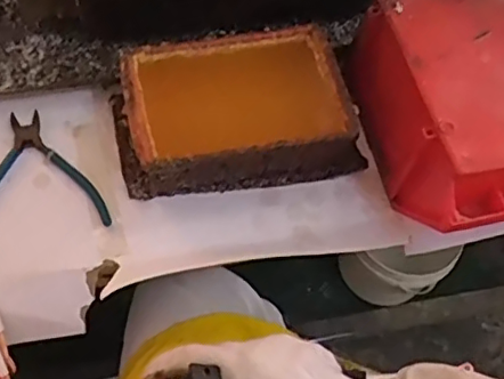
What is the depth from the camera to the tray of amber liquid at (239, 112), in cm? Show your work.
Edges: (115, 135), (353, 104)
Actual span parallel to the image plane ≈ 22.9 cm
Apparent span = √((353 − 115)² + (135 − 104)²) = 240 px
Focal length ≈ 660 px
Distance = focal length × actual span ÷ apparent span = 660 × 22.9 ÷ 240 = 63.0 cm
